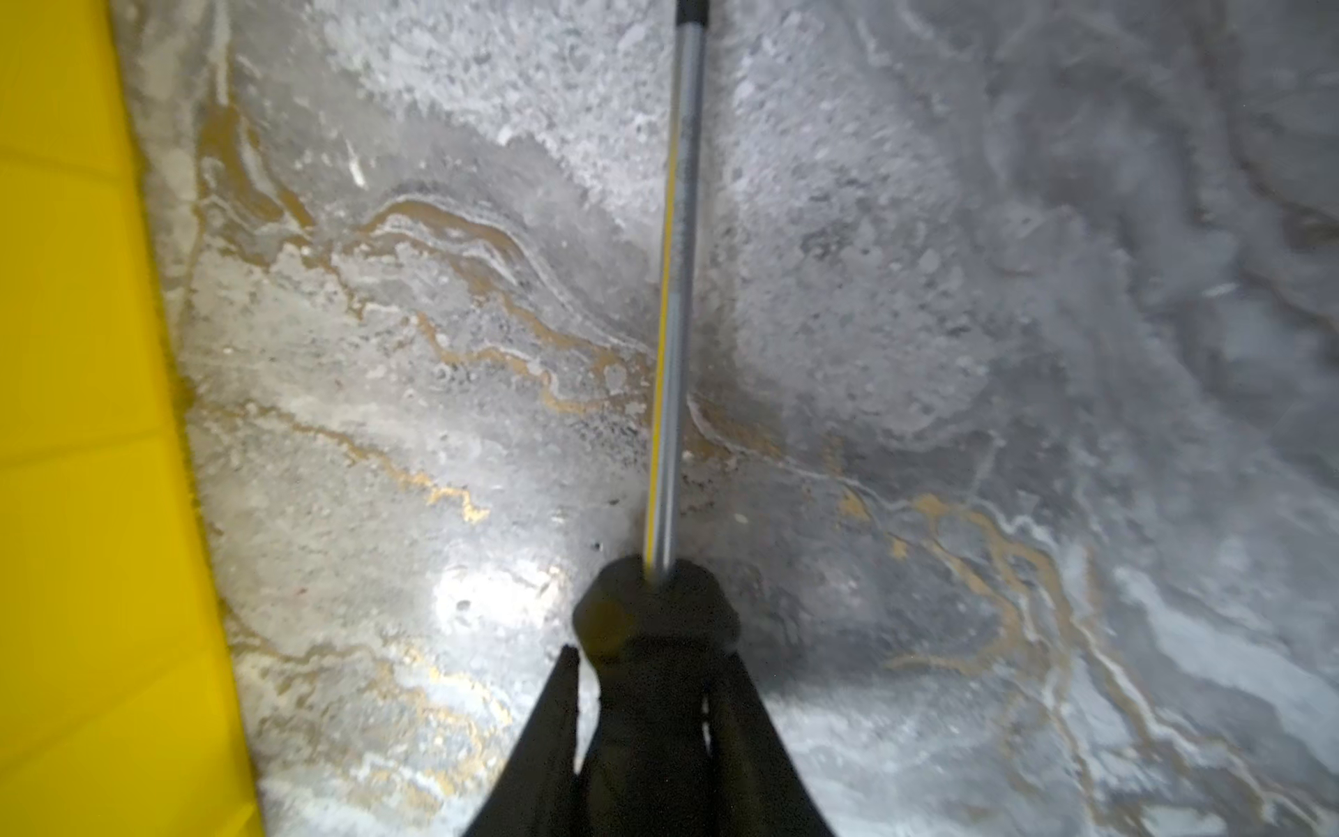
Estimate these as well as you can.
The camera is 9.6 centimeters above the tabletop.
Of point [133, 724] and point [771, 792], point [771, 792] is higher.
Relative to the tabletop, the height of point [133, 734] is 2.1 centimeters.
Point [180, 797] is 1.5 centimeters above the tabletop.
